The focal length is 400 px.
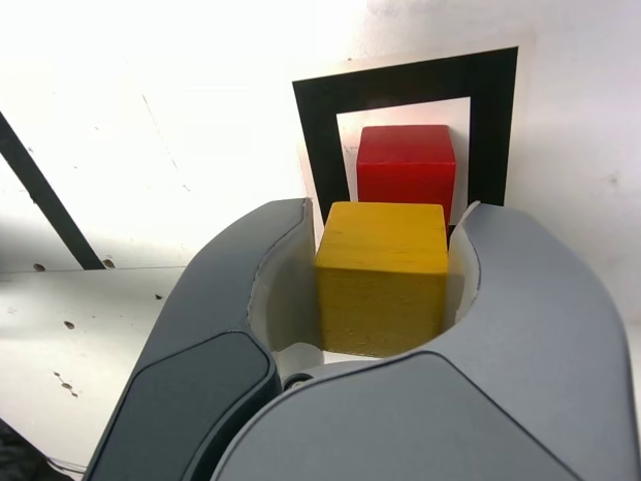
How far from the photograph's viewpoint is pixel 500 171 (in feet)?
0.66

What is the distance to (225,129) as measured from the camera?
0.21 metres

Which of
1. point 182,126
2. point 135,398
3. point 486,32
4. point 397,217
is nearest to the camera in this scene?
point 135,398

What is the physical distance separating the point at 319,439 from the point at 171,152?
7.97 inches

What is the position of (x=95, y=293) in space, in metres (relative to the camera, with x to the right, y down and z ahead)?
(-0.177, 0.042, 0.311)

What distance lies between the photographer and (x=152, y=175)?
23.4 centimetres

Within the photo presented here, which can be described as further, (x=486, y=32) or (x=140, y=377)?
(x=486, y=32)

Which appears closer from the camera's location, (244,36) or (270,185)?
(244,36)

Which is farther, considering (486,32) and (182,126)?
(182,126)

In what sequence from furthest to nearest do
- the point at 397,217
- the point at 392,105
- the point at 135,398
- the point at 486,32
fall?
the point at 392,105 > the point at 486,32 > the point at 397,217 > the point at 135,398

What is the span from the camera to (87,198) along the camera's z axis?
0.25 metres

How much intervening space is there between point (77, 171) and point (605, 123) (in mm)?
281

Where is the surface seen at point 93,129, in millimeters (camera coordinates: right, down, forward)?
(-127, -62, 221)

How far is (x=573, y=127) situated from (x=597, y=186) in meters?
0.04

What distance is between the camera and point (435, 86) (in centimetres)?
18.0

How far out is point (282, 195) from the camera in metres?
0.23

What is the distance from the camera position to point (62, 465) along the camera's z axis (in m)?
0.57

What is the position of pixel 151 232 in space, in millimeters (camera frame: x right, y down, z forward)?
(-111, -5, 262)

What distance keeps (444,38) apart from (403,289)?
116mm

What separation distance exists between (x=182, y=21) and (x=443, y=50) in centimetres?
11.6

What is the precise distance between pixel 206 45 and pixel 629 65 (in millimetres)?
180

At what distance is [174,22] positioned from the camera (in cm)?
18.0

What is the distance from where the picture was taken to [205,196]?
0.24 m
